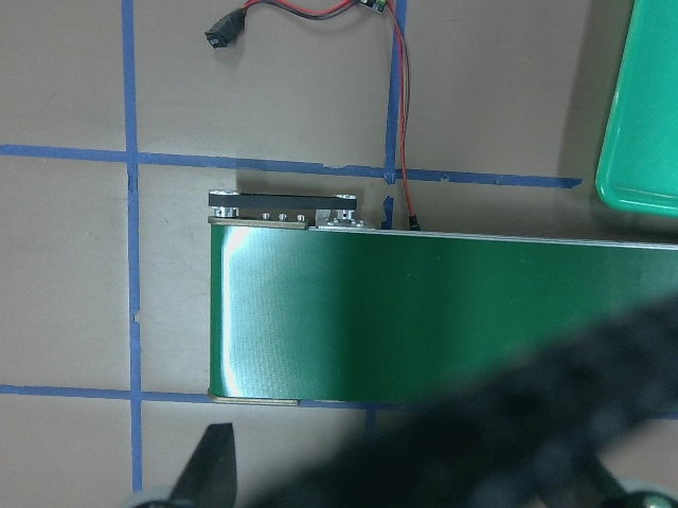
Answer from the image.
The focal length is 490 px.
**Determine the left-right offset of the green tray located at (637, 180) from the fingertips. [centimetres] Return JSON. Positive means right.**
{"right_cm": 27.3}

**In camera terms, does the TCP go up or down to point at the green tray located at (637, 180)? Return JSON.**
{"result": "up"}

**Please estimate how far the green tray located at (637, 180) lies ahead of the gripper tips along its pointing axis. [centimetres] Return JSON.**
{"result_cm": 32.3}

